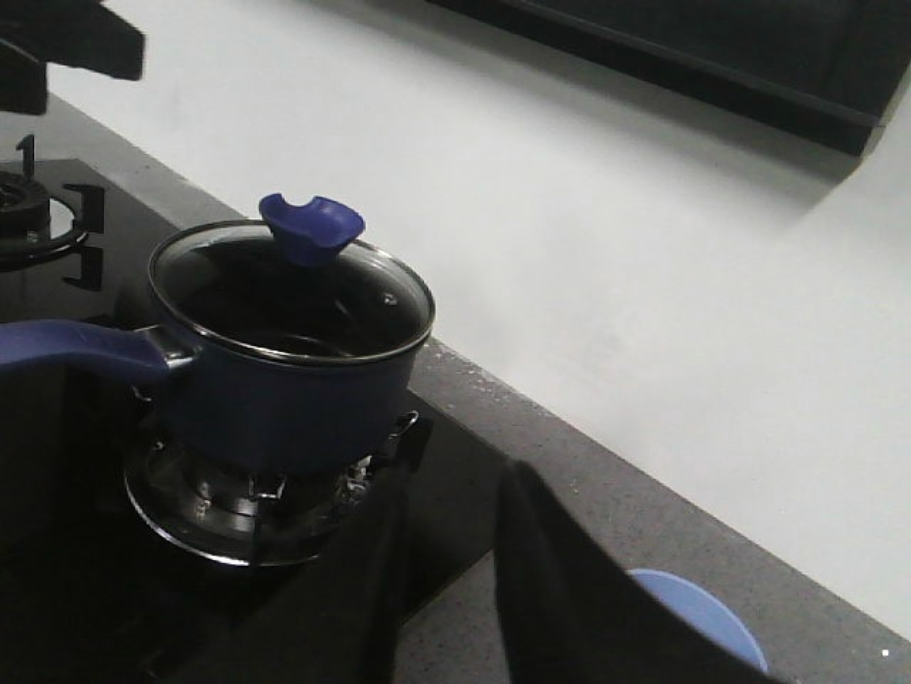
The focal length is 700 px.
<question>How about the blue knob, does it exceed 90mm across? True or false?</question>
<answer>False.</answer>
<question>The pot at (278, 392) is how far from the blue knob at (311, 230)?</question>
<answer>Approximately 95mm.</answer>
<question>What distance is the blue knob from the camera at?</question>
<answer>Approximately 396mm.</answer>
